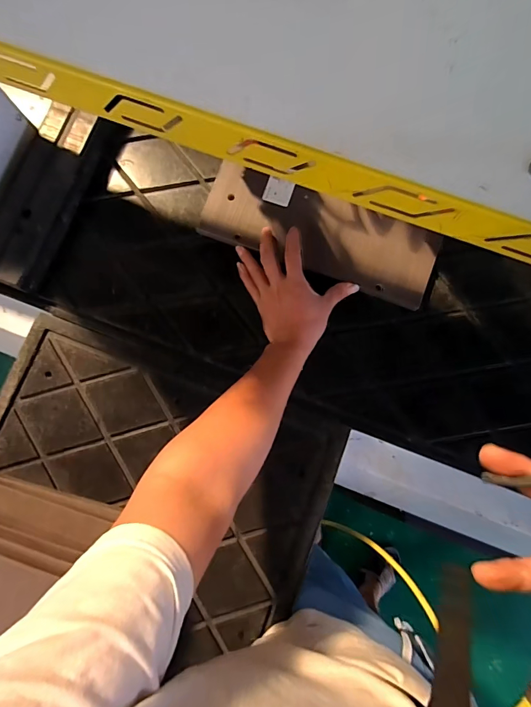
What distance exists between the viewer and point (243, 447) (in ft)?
1.237

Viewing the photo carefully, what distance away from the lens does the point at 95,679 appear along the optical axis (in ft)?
0.629

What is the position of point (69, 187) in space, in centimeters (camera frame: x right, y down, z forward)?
(-29.1, -24.7, 56.2)

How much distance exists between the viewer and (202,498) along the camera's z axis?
12.68 inches

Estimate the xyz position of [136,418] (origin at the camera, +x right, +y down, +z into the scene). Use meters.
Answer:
(-0.188, 0.094, 0.548)

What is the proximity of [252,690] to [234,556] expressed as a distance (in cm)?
23.2

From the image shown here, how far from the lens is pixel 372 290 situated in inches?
21.73

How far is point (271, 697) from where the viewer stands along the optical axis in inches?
11.36

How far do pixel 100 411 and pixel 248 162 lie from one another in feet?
1.309

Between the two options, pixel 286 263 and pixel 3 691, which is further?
pixel 286 263

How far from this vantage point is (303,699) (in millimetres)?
303

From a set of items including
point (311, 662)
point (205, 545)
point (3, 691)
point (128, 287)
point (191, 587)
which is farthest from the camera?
point (128, 287)

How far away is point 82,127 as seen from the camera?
567mm

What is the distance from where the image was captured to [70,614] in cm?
21.1

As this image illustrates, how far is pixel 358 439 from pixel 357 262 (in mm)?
266

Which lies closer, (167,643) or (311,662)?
(167,643)

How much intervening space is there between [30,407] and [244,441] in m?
0.365

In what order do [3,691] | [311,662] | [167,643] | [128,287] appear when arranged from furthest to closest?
[128,287], [311,662], [167,643], [3,691]

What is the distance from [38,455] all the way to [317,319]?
43.9 centimetres

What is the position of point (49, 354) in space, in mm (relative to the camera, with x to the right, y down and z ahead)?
(-322, 1, 563)

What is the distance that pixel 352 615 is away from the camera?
0.567 metres

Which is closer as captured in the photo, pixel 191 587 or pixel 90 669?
pixel 90 669

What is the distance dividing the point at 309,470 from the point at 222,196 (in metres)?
0.425
